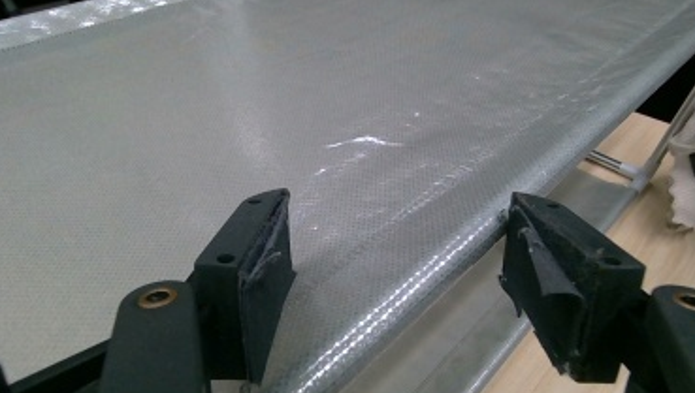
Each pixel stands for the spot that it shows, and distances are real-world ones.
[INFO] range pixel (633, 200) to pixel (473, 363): 236mm
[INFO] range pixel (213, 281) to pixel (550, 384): 260mm
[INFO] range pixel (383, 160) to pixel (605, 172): 326mm
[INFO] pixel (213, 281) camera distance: 73mm
